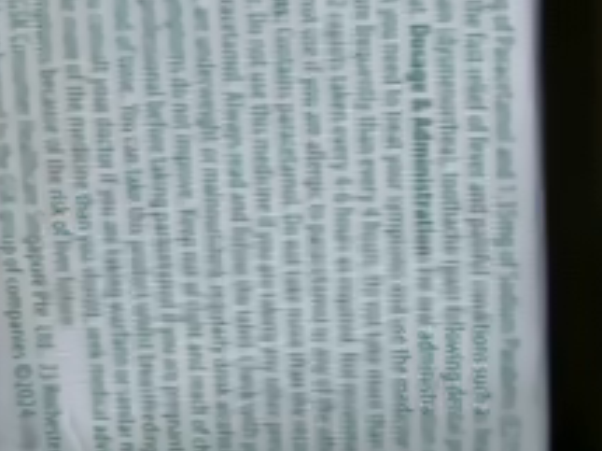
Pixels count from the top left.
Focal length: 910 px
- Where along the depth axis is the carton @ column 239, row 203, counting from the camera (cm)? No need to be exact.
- 8 cm.
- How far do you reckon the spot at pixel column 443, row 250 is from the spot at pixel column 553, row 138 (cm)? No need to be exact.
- 3 cm.
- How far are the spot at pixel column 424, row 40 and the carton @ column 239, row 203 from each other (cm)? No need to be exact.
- 2 cm.
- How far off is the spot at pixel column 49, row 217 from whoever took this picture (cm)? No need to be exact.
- 8 cm.
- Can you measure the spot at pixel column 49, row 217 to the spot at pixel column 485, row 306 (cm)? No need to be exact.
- 4 cm.
